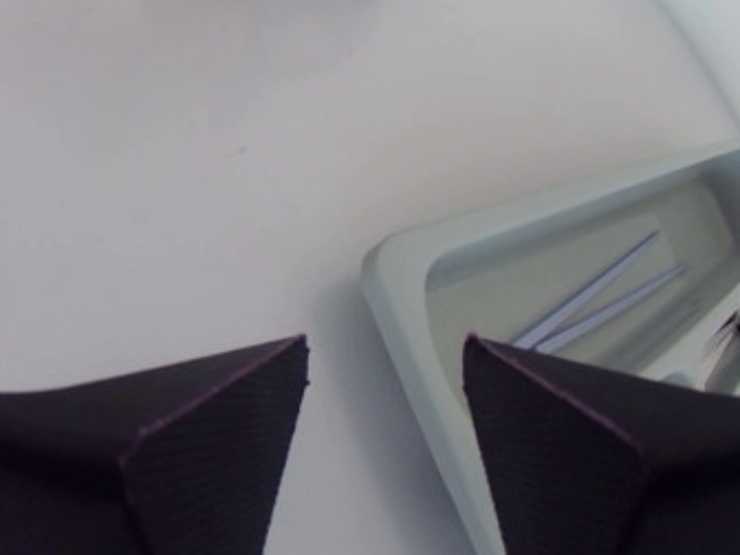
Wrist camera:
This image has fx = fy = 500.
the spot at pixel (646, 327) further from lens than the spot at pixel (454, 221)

Yes

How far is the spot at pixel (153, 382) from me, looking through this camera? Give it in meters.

0.08

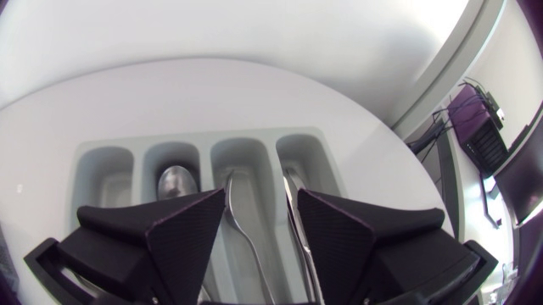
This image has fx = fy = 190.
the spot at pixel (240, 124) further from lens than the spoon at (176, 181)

Yes

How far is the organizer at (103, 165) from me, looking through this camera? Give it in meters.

0.16

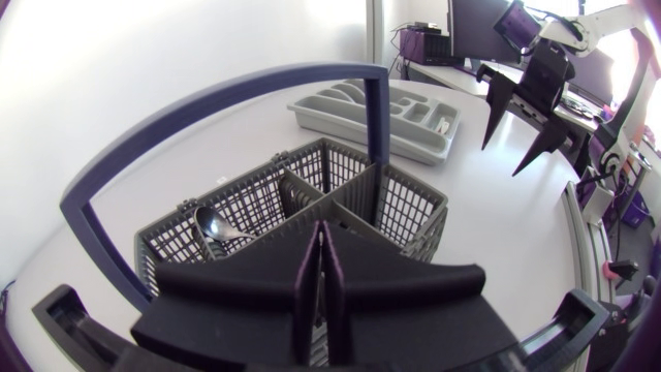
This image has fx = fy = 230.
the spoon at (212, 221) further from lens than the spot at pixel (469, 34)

No

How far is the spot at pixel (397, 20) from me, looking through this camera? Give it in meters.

1.53

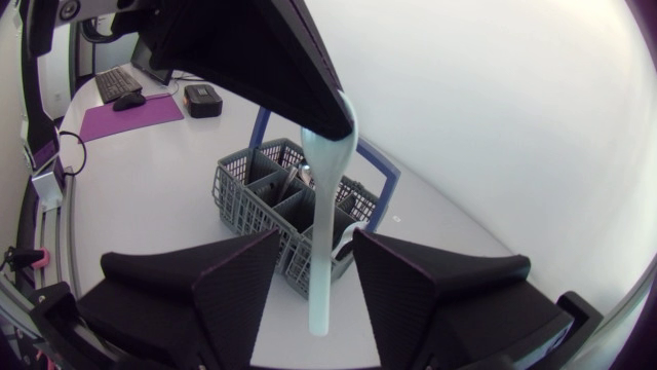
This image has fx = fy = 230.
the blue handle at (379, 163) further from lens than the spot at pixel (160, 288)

Yes

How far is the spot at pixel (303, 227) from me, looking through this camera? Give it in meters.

0.35

